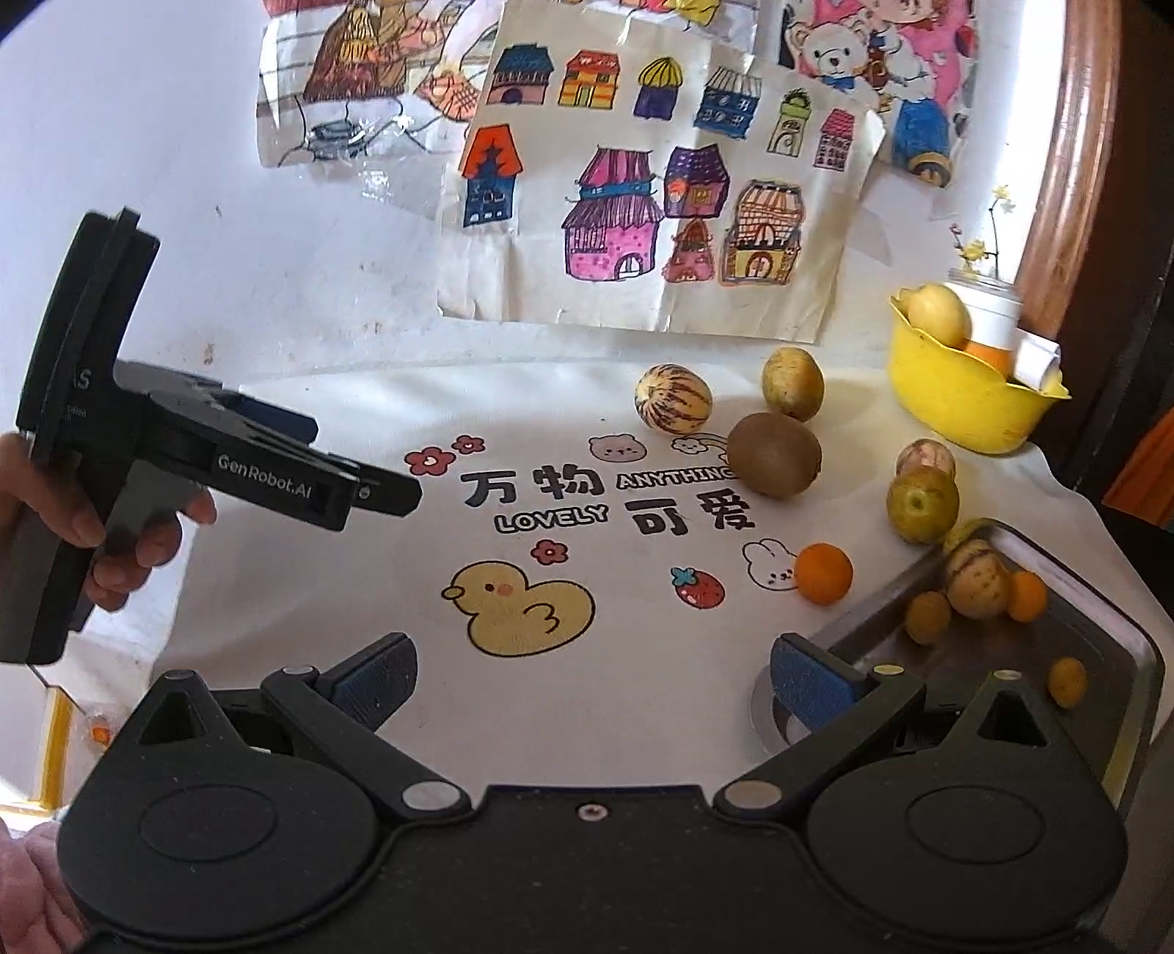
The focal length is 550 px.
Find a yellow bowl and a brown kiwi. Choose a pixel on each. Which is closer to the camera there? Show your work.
Yellow bowl: at (947, 389), depth ≈ 40.0 cm
Brown kiwi: at (772, 452), depth ≈ 32.2 cm
Depths: 32.2 < 40.0
Closer: brown kiwi
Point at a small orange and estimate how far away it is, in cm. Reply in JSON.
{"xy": [821, 564], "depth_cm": 26.8}
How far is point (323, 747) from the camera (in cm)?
6.0
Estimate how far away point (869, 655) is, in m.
0.249
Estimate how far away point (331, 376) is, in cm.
39.1
